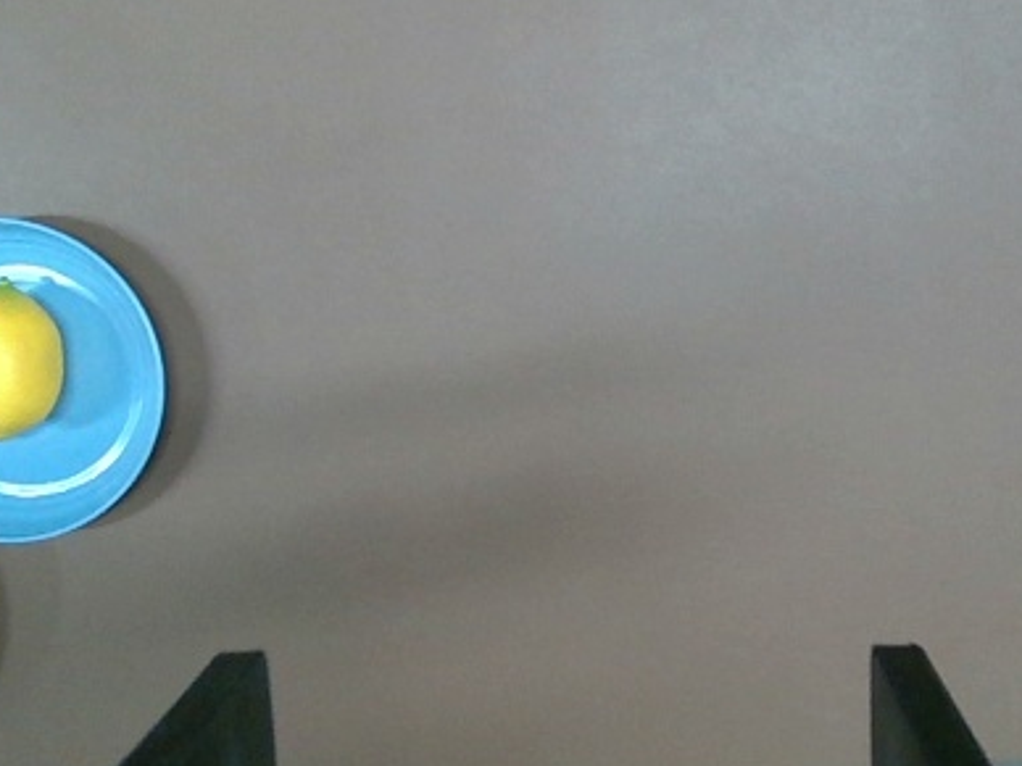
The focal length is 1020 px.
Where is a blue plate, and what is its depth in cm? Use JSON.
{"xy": [35, 485], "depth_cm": 62.9}
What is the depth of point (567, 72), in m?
0.613
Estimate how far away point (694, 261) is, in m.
0.622
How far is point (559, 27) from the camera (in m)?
0.610
